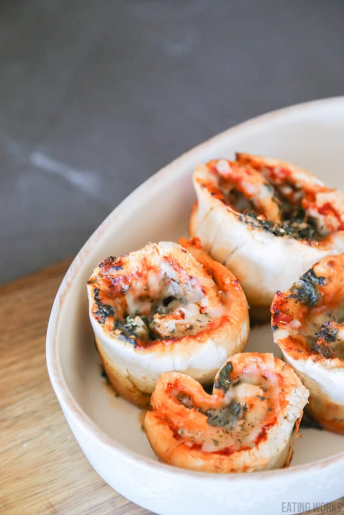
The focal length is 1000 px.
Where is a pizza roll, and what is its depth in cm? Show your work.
Pixel: (164, 317)
Endpoints: (94, 338), (242, 290)
Size in the image = √((242 − 94)² + (338 − 290)²) = 156 px
True size ≈ 6.0 cm
Depth = focal length × true size / size in the image = 1000 × 6.0 / 156 = 38.5 cm
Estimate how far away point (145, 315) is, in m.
0.393
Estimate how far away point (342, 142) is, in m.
0.501
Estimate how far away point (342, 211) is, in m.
0.428
